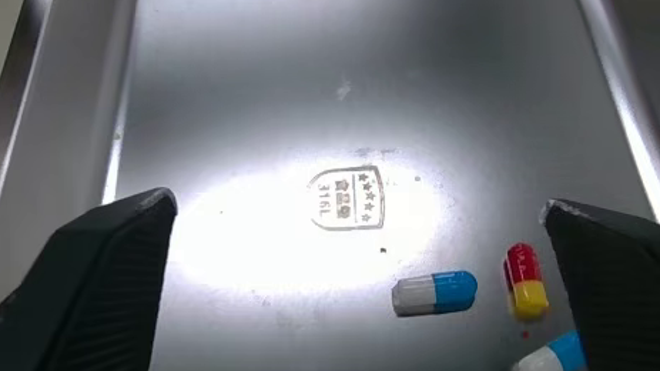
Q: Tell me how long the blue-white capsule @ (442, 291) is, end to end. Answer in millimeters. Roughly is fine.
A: 22 mm.
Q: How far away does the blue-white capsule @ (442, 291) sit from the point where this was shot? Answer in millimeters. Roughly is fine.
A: 146 mm.
